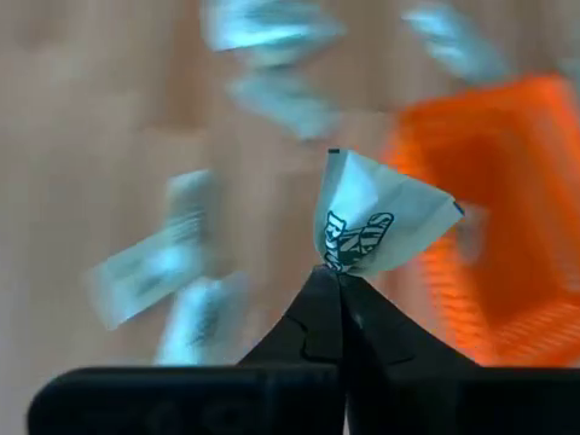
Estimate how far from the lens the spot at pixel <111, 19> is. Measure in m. About 0.255 m.
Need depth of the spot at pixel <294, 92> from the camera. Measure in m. About 0.263 m.
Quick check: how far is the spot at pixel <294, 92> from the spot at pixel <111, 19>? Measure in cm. About 12.6 cm.
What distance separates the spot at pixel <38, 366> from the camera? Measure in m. About 0.205 m.
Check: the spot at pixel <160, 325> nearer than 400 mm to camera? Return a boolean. True
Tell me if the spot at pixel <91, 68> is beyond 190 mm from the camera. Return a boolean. True
